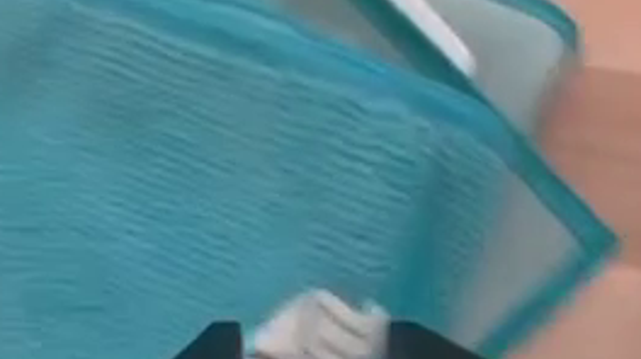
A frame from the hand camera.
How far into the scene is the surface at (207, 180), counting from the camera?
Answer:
15.6 cm
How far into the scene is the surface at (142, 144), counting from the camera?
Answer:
15.8 cm
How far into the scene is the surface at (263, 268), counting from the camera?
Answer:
15.2 cm
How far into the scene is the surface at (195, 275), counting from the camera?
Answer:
15.2 cm
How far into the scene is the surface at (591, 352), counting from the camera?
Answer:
16.8 cm
